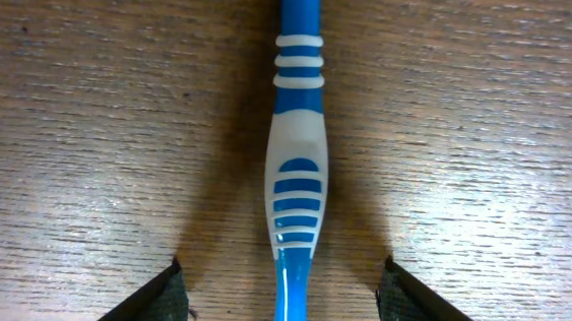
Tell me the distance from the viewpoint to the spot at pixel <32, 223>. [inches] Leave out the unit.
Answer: 3.4
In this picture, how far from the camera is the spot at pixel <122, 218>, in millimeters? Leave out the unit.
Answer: 85
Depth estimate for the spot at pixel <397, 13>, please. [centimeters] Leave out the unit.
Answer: 6.4
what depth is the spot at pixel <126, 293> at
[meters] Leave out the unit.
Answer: 0.099
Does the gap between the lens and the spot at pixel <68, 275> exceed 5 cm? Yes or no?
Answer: Yes.
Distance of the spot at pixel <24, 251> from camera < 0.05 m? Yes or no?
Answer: No.
